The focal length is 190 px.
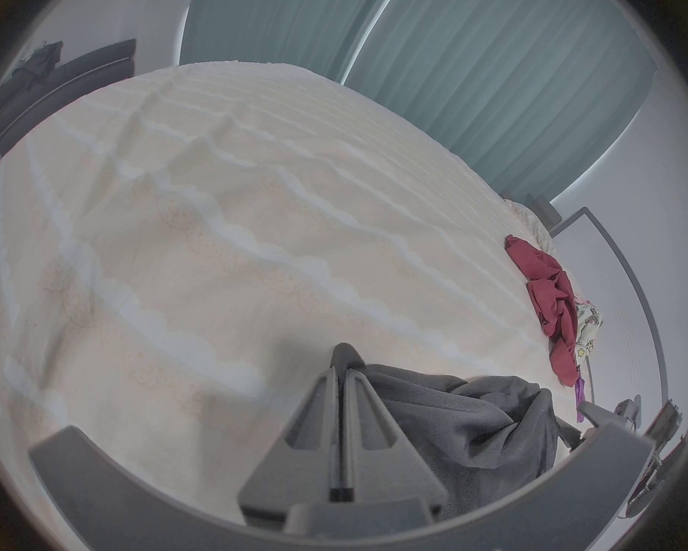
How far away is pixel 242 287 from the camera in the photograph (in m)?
0.102

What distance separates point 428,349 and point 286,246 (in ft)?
0.427

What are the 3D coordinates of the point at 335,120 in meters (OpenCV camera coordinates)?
(-0.016, -0.308, 0.322)

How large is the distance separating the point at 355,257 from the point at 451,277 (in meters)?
0.124

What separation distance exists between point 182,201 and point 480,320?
0.975ft

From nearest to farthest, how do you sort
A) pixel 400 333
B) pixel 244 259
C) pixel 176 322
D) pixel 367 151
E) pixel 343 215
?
pixel 176 322
pixel 244 259
pixel 400 333
pixel 343 215
pixel 367 151

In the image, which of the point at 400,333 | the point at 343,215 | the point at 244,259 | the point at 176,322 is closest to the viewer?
the point at 176,322

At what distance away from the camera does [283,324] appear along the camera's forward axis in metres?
0.103

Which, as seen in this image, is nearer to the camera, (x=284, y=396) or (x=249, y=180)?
(x=284, y=396)

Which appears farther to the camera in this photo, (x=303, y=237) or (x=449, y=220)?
(x=449, y=220)

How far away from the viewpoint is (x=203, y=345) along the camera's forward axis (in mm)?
79

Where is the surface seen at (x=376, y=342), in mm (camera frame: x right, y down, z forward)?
(22, 44, 123)

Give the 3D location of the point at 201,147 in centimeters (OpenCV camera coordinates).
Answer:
(-13.7, -12.3, 13.9)

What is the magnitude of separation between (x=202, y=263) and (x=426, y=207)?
282mm

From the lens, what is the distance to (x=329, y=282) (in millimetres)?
130

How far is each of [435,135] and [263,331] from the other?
1515 mm

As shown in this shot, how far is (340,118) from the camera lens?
0.344 meters

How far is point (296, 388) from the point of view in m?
0.090

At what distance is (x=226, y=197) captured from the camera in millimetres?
125

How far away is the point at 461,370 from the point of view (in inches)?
5.59

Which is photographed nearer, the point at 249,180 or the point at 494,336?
the point at 249,180

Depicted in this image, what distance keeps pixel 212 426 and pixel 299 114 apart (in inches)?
16.01

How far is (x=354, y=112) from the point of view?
1.398 ft
